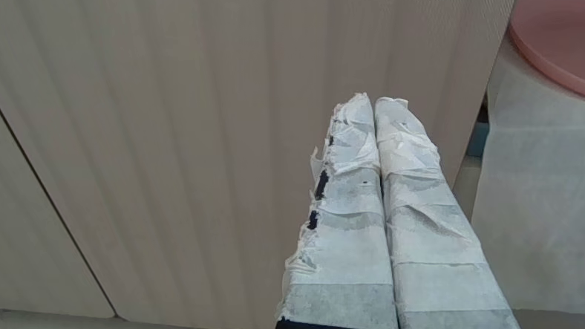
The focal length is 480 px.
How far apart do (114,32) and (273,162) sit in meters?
0.165

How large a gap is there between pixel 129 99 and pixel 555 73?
36.5cm

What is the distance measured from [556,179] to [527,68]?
0.106 metres

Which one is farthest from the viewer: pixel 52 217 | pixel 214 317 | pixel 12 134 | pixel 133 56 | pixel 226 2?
pixel 214 317

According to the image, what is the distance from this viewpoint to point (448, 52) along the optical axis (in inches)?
13.03

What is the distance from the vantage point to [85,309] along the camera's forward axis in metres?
0.689

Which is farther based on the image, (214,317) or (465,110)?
(214,317)

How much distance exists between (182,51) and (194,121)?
0.068m

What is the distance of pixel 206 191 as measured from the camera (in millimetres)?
476

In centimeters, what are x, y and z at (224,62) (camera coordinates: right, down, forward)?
(-5.0, -7.7, 36.3)

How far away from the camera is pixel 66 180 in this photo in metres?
0.490

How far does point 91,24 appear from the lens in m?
0.355

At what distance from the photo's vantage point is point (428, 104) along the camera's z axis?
0.368 metres

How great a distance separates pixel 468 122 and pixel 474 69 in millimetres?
52

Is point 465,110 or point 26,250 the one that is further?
point 26,250

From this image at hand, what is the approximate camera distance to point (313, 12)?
0.323m

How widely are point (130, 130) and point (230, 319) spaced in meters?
0.346

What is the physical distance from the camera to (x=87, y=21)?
1.159 ft

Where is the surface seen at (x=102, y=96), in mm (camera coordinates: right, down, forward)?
(-153, -56, 404)

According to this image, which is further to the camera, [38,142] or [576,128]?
[38,142]

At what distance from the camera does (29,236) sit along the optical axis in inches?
22.57

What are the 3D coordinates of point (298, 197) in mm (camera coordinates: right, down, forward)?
(7, 30, 466)

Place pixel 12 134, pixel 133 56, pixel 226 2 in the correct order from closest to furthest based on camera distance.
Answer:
pixel 226 2 → pixel 133 56 → pixel 12 134
